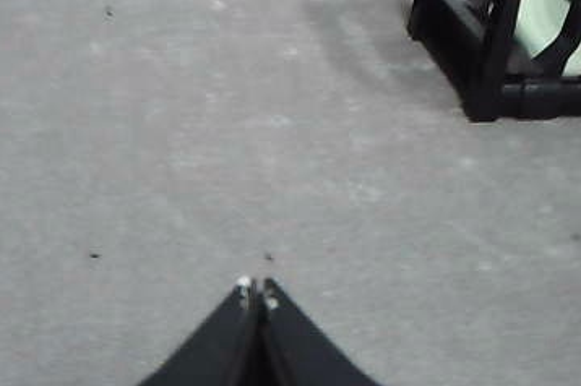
the rack located at column 489, row 34 L/R of the jaws - Right.
the rack located at column 489, row 34 ahead of fingertips along the gripper's pointing direction - 0.289 metres.
